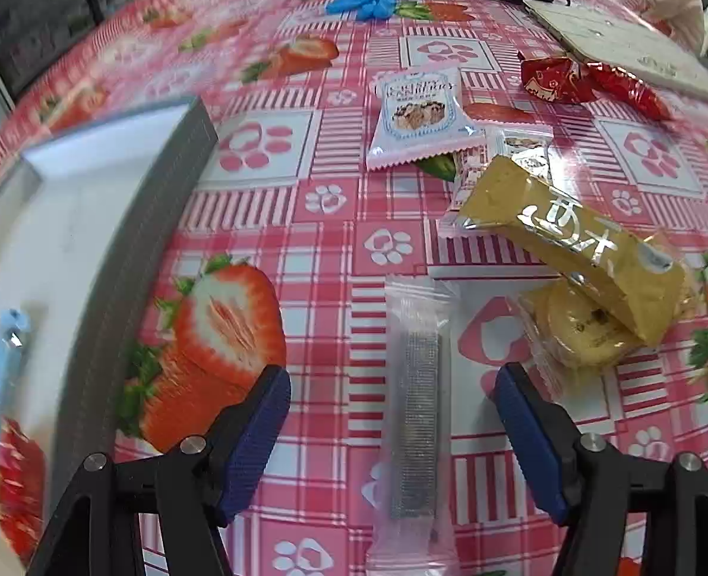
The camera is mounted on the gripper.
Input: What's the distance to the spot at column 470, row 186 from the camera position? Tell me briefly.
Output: 0.140 m from the camera.
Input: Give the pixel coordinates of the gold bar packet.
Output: column 573, row 241
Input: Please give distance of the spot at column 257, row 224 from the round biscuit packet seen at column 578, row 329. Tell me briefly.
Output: I get 0.141 m.
